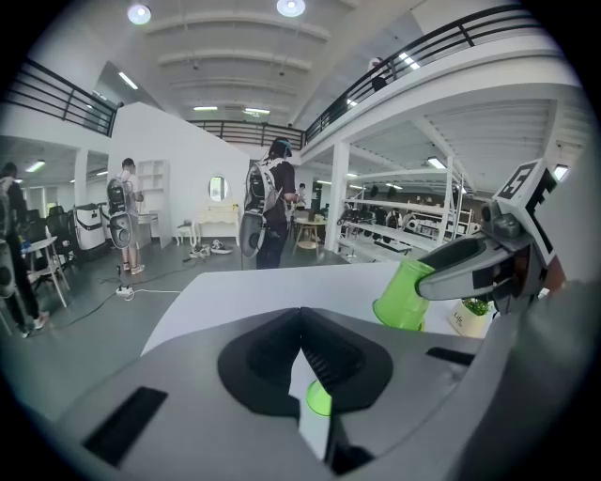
| the spot at pixel [230, 308] depth value | 0.37 m |
| the spot at pixel [225, 147] depth (from camera) | 2.80 m |
| the spot at pixel [392, 189] depth (from camera) | 2.32 m |
| the spot at pixel [358, 216] / the spot at pixel [230, 308] distance | 2.60 m |
| the spot at pixel [358, 216] camera depth | 2.53 m |
| range to the spot at pixel [336, 271] | 0.65 m |
| shallower of the spot at pixel [227, 303] and the spot at pixel [360, 141] | the spot at pixel [227, 303] |
